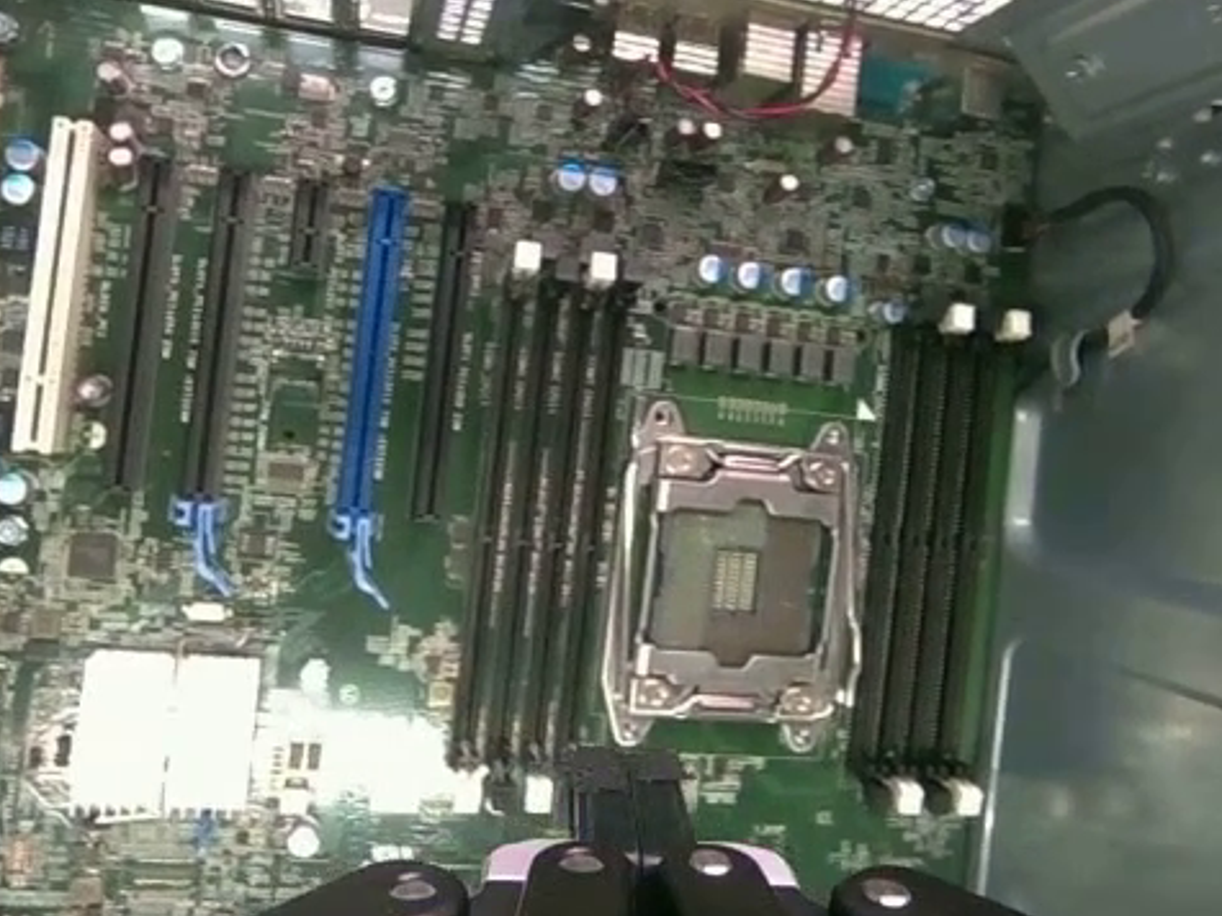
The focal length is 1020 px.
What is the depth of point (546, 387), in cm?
29.6
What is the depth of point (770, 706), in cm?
30.9
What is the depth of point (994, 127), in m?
0.33
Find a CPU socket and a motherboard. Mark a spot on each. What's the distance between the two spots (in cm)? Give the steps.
CPU socket: at (731, 577), depth ≈ 30.7 cm
Motherboard: at (428, 415), depth ≈ 28.9 cm
Gap in the image plane ≈ 10.2 cm
Depth gap = 30.7 - 28.9 = 1.8 cm
Straight-line distance = sqrt(gap in the image plane^2 + depth gap^2) = sqrt(10.2^2 + 1.8^2) = 10.4 cm
